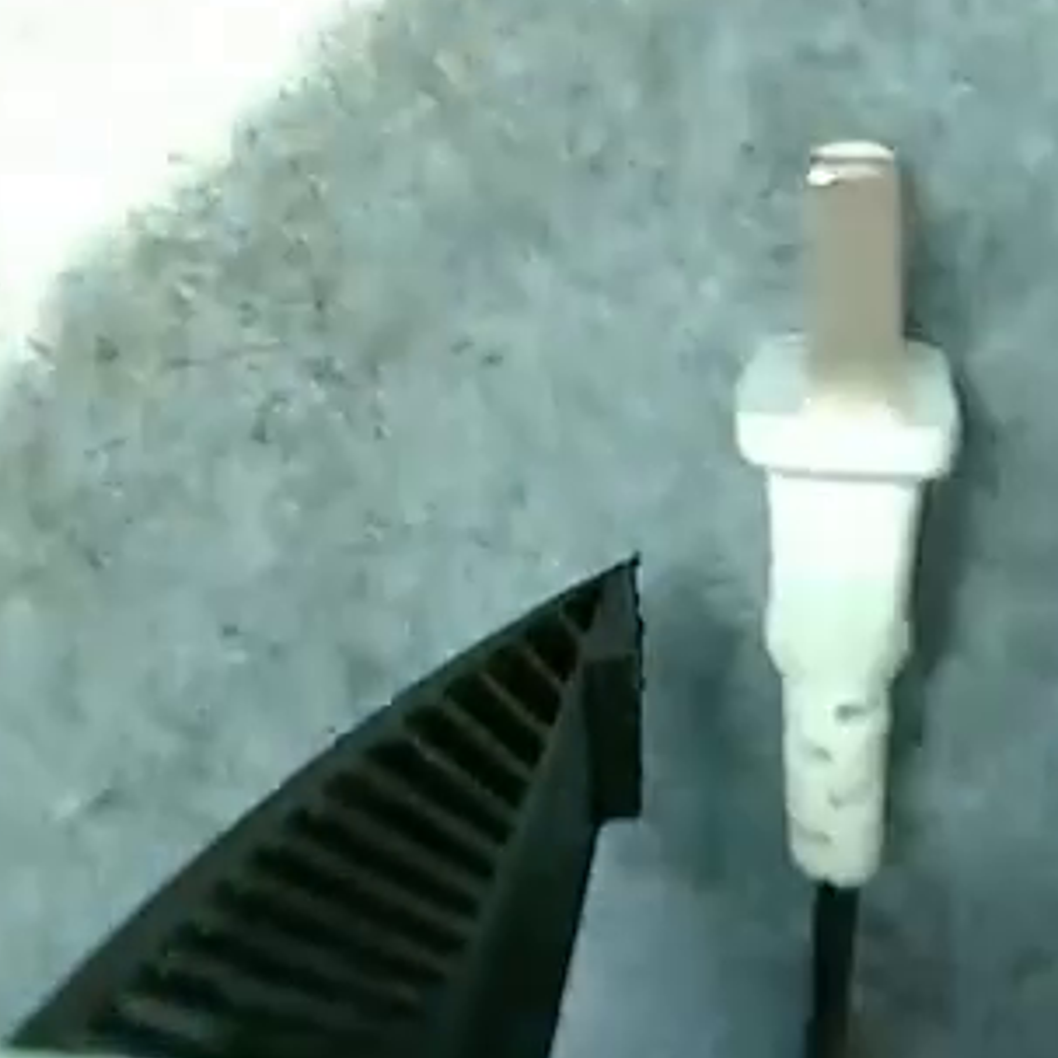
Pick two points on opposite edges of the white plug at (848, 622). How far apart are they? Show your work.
True size: about 5.8 cm
Opposite edges: (848, 144), (848, 885)
Size in pixels = 885 - 144 = 741 px
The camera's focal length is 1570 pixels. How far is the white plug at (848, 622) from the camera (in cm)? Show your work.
Depth = focal length * true size / size in pixels = 1570 * 5.8 / 741 = 12.3 cm
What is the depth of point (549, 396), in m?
0.125
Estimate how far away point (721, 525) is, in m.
0.125
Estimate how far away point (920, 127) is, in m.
0.116
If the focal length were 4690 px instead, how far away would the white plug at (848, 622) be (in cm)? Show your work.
Depth = focal length * true size / size in pixels = 4690 * 5.8 / 741 = 36.7 cm
